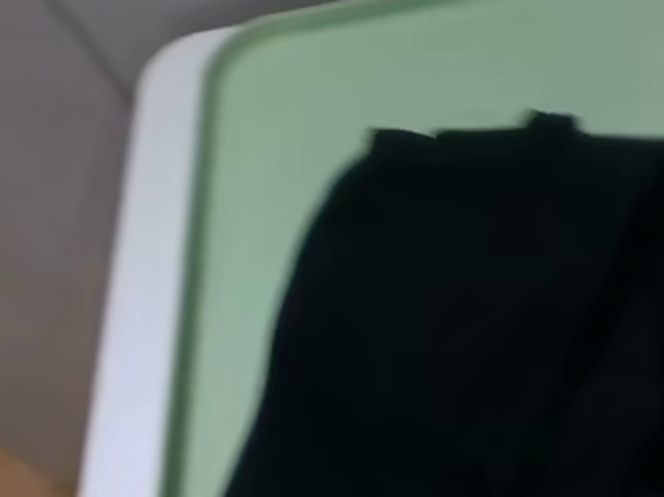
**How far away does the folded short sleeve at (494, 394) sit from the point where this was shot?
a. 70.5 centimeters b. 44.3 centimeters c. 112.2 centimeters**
b

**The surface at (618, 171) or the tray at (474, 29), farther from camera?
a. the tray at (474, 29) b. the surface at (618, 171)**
a

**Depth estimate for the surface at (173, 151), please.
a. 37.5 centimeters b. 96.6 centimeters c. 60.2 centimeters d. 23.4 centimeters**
c

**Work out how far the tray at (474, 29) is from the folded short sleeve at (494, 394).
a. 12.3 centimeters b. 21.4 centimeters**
b

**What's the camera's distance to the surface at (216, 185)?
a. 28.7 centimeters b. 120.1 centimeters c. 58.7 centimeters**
c

